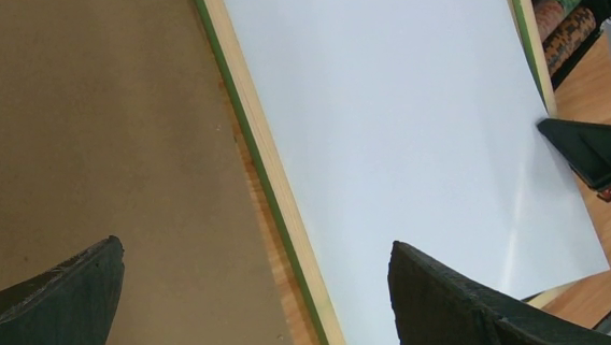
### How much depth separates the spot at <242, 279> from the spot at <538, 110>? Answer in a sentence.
Relative to the camera, the spot at <538, 110> is deeper than the spot at <242, 279> by 15.6 cm.

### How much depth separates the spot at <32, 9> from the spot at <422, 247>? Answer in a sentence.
Relative to the camera, the spot at <422, 247> is deeper than the spot at <32, 9> by 16.0 cm.

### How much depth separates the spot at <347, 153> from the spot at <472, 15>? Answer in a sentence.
Relative to the camera, the spot at <472, 15> is deeper than the spot at <347, 153> by 6.3 cm.

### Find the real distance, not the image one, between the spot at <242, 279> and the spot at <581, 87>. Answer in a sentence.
The spot at <242, 279> and the spot at <581, 87> sit about 58.0 cm from each other.

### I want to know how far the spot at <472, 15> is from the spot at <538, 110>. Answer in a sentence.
The direct distance between the spot at <472, 15> and the spot at <538, 110> works out to 12.5 cm.

